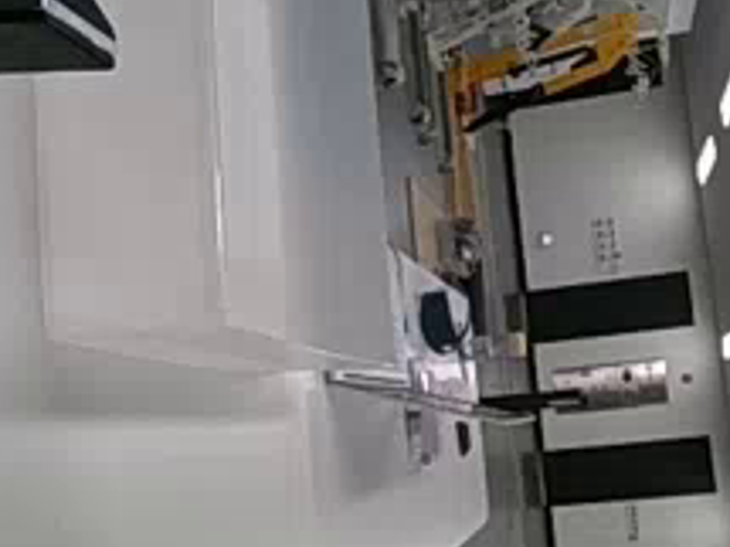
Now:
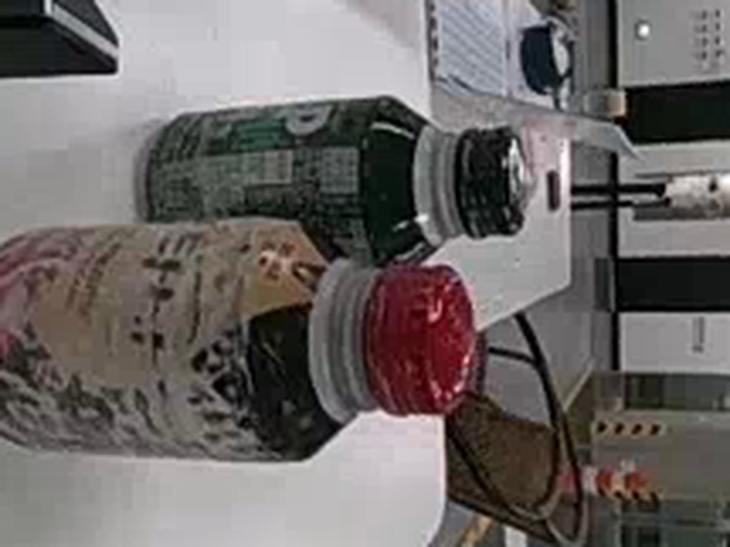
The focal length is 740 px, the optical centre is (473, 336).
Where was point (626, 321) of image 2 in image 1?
[558, 515]
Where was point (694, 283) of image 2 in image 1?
[621, 471]
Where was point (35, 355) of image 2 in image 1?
out of view
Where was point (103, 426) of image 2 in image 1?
out of view
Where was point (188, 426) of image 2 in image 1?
out of view
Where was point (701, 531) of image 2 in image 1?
out of view
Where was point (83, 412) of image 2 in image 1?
out of view
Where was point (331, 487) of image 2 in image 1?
out of view
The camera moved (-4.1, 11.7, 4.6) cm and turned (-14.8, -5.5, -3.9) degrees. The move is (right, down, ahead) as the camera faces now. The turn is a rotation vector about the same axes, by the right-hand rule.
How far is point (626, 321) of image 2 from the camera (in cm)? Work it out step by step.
In image 1: (558, 515)
Lens distortion: small
Corrected for the turn = (558, 515) rotated by (14.8, 5.5, 3.9) degrees = (622, 329)
Parallax in y = 329 - 321 = 8 px, too small to triangulate
Estimated depth ~ 1041.0 cm
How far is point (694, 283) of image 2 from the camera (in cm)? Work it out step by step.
In image 1: (621, 471)
Lens distortion: small
Corrected for the turn = (621, 471) rotated by (14.8, 5.5, 3.9) degrees = (691, 291)
Parallax in y = 291 - 283 = 8 px, too small to triangulate
Estimated depth ~ 1004.4 cm
